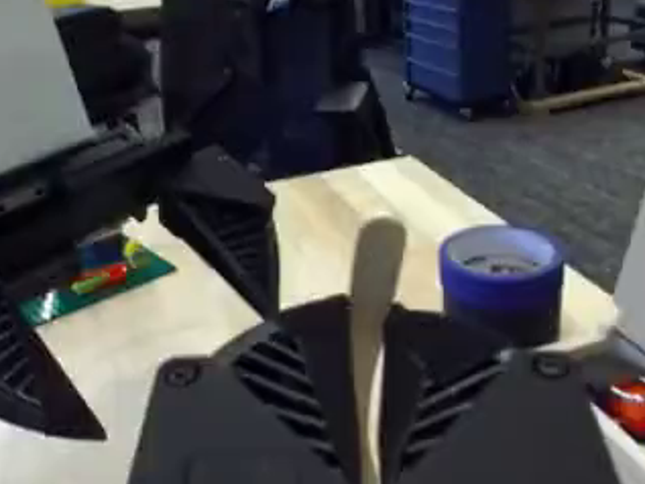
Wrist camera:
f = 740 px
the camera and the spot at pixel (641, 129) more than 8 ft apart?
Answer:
yes
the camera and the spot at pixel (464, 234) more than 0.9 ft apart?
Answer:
yes
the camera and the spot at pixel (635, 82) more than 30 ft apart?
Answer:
no
